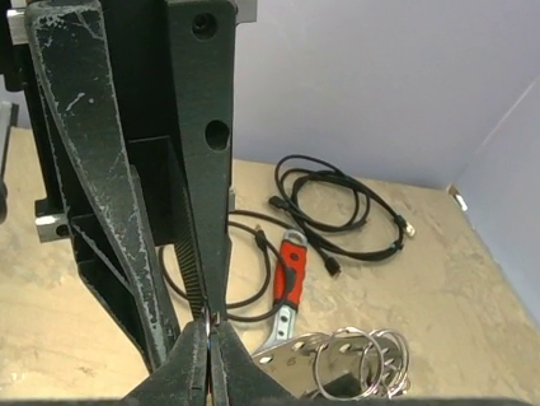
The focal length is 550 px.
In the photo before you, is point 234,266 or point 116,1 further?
point 234,266

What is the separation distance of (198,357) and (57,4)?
107 millimetres

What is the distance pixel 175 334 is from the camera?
16.0 cm

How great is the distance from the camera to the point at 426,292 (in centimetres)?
75.8

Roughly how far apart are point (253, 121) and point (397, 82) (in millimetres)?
216

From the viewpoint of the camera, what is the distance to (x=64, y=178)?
0.179 m

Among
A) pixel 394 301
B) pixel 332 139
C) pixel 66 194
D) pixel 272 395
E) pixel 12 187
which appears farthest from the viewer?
pixel 332 139

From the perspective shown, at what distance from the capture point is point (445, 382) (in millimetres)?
650

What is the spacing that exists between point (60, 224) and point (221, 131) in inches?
3.08

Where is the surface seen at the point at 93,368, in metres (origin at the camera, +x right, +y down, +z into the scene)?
(-0.163, 0.152, 0.489)

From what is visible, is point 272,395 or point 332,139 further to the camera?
point 332,139

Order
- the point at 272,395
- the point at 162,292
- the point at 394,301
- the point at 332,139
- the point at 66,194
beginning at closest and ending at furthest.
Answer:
the point at 272,395, the point at 162,292, the point at 66,194, the point at 394,301, the point at 332,139

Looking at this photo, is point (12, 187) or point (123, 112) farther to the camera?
point (12, 187)

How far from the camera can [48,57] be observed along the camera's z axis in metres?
0.150

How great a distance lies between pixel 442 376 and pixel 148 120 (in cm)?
57.9

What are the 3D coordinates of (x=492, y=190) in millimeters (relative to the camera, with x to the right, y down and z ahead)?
(359, -20, 935)

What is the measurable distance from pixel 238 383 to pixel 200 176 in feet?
0.281

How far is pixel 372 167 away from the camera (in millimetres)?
929

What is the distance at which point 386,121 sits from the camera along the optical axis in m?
0.870

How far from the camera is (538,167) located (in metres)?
0.867

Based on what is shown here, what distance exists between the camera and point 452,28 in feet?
2.582

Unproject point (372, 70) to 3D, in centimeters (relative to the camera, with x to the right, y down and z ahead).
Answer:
(14.3, -18.6, 80.0)

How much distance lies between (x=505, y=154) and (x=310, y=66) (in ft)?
1.225
